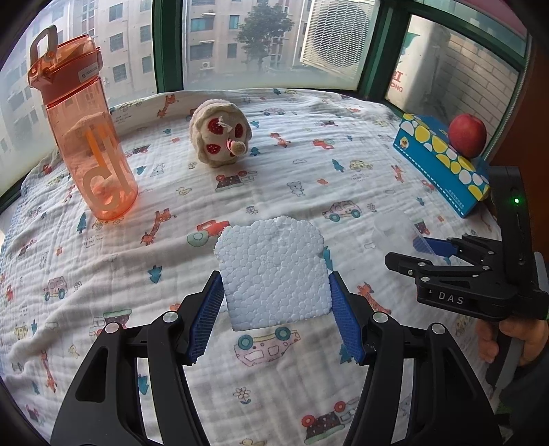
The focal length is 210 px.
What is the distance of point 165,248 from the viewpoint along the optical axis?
0.19 m

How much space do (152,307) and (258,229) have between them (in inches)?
4.96

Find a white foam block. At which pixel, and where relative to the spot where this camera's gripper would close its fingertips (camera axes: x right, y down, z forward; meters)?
(275,270), offset (0.000, -0.008, -0.019)

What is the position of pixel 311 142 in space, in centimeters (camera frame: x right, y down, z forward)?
(5.9, -13.6, 34.2)

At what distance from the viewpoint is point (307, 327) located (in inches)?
6.39

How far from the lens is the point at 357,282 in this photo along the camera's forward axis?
0.19m

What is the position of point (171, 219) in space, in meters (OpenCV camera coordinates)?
(-0.116, -0.003, 0.214)

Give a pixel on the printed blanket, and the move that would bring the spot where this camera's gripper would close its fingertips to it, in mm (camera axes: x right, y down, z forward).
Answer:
(308, 192), offset (41, -72, 133)

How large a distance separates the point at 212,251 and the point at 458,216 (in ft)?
1.31

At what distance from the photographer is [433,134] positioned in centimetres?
28.2

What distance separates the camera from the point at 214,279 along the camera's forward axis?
0.10 m

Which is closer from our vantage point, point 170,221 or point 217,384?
point 217,384

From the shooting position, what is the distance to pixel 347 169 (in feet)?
1.00

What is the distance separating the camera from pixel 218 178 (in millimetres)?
260

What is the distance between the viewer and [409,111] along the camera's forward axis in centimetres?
71.8

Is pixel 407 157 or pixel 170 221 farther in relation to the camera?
pixel 407 157

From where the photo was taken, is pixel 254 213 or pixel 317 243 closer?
pixel 317 243

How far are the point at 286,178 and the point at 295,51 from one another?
0.40m

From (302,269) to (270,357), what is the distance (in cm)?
8.9
